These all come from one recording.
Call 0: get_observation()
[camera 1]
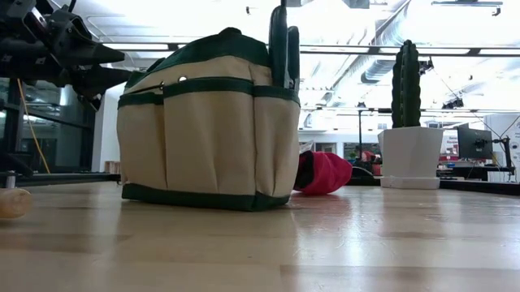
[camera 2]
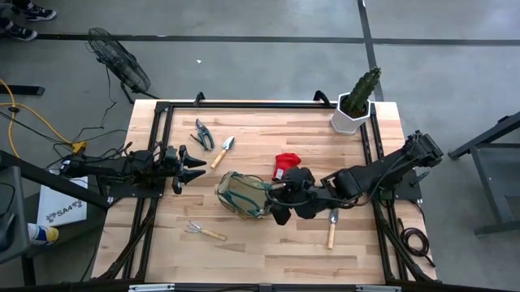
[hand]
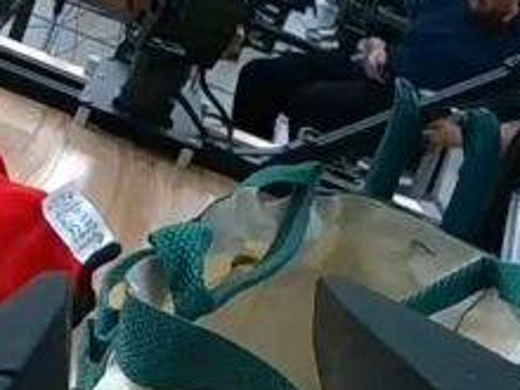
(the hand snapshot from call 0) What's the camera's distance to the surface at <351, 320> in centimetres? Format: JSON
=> {"answer_cm": 9.4}
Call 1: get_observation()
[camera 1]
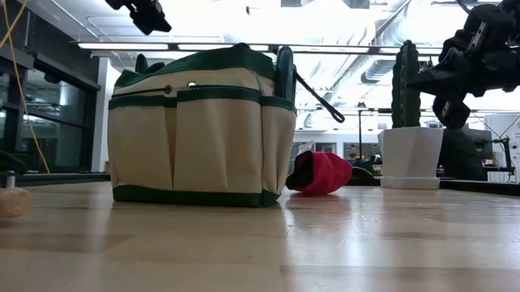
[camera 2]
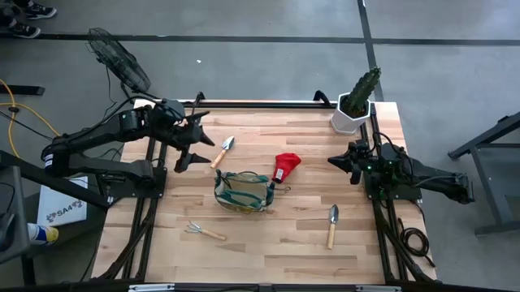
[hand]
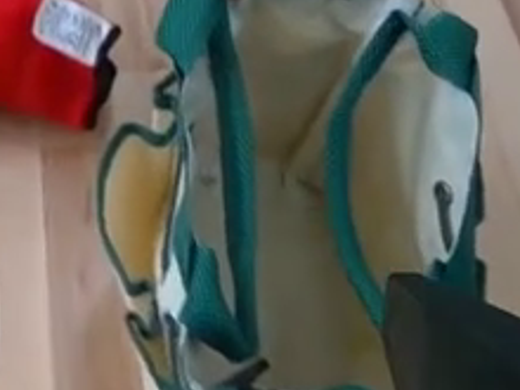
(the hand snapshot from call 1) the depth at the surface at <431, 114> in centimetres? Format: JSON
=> {"answer_cm": 30.3}
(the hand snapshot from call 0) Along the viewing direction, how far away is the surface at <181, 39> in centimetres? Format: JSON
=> {"answer_cm": 71.7}
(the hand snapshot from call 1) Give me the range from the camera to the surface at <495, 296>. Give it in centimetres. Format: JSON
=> {"answer_cm": 43.2}
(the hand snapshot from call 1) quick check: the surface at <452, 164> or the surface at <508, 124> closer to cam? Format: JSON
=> {"answer": "surface at <452, 164>"}
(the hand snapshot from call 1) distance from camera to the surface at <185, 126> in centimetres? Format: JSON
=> {"answer_cm": 27.8}
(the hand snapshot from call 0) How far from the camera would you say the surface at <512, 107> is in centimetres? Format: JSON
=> {"answer_cm": 79.1}
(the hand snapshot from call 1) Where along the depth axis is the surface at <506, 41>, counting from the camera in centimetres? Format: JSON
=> {"answer_cm": 52.7}
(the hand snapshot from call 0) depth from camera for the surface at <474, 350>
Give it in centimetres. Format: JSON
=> {"answer_cm": 8.4}
